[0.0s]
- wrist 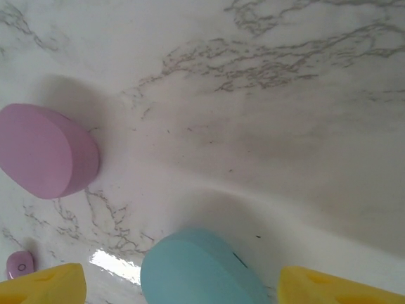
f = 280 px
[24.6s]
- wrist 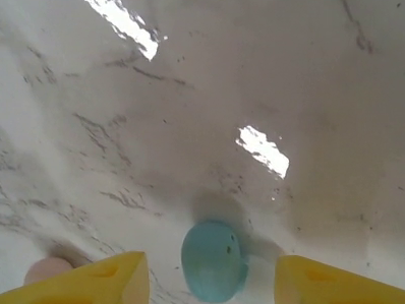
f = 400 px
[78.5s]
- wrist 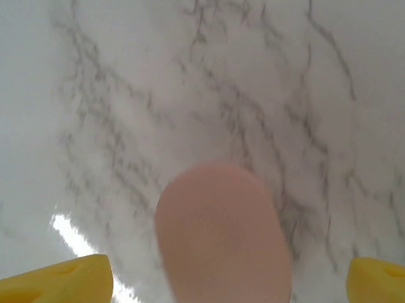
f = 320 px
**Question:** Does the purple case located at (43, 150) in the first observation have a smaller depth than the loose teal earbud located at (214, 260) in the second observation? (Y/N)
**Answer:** N

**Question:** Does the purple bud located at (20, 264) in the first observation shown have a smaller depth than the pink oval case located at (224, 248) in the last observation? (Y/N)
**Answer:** N

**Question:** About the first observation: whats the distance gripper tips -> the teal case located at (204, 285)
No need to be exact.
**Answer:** 2 cm

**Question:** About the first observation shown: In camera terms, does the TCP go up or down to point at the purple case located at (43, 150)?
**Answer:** up

